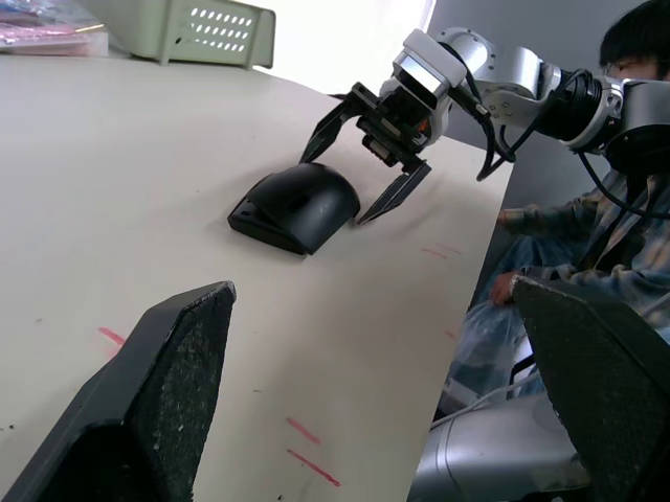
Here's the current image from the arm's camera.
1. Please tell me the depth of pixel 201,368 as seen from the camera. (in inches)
3.1 inches.
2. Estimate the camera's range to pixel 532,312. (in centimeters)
9.5 centimeters.
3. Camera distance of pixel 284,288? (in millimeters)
223 millimeters.
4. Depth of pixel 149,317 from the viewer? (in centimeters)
7.4 centimeters.
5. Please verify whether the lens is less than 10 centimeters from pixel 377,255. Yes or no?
No.
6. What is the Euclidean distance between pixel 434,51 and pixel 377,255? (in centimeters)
15.8 centimeters.
